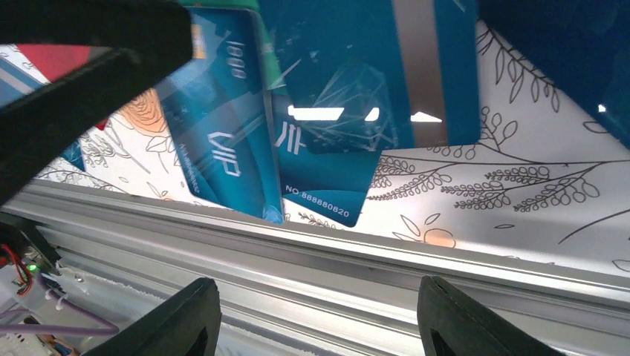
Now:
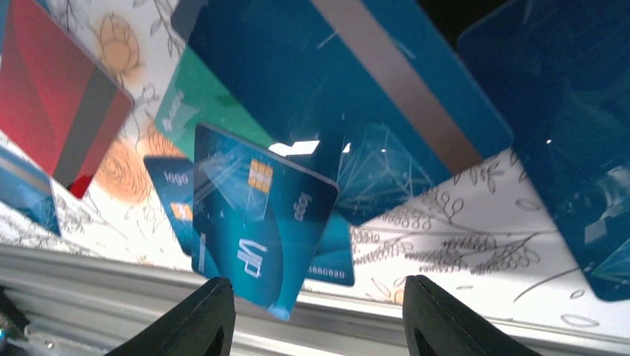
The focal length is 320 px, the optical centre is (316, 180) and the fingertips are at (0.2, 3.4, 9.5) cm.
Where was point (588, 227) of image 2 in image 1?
out of view
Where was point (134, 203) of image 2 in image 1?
[156, 133]
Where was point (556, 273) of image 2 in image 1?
[617, 211]
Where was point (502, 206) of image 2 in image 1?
[565, 129]
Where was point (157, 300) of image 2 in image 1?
[177, 239]
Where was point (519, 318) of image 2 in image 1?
[562, 262]
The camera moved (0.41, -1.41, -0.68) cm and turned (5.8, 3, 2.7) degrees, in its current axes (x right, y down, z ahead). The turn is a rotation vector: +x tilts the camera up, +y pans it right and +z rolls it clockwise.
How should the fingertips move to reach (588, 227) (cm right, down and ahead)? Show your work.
Match in image 1: out of view, so can't triangulate
Depth by eye ≈ 8.1 cm
Right of the camera = (x - centre x) · depth / focal length = (588 - 316) · 8.1 / 320 = 6.9 cm
Down from the camera = (y - centre y) · depth / focal length = (227 - 180) · 8.1 / 320 = 1.2 cm
From the fingertips = (right, down, depth) - fingertips = (6.9, 1.2, 8.1) - (0.2, 3.4, 9.5) = (6.7, -2.2, -1.4) cm
If I closed now, would that point be between the fingertips? no
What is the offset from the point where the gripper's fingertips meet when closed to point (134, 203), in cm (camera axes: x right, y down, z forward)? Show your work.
Match in image 1: (156, 133)
Lens distortion: small
Corrected for the turn = (156, 133) rotated by (-5.8, -3, -2.7) degrees = (135, 173)
Shift in y = 173 - 203 = -30 px
Pixels from centre = 173 - 180 = -7 px
Depth = (focal length · move down - pixels from centre · move ahead) / shift = (320 · (-1.41) - (-7) · (-0.68)) / (-30) = (-451.2 - 4.76) / (-30) = -455.96 / (-30) = 15.2 cm
Right of the camera = (x - centre x) · depth / focal length = (134 - 316) · 15.2 / 320 = -8.6 cm
Down from the camera = (y - centre y) · depth / focal length = (203 - 180) · 15.2 / 320 = 1.1 cm
From the fingertips = (right, down, depth) - fingertips = (-8.6, 1.1, 15.2) - (0.2, 3.4, 9.5) = (-8.8, -2.3, 5.7) cm
If I closed now, would that point be between the fingertips? no
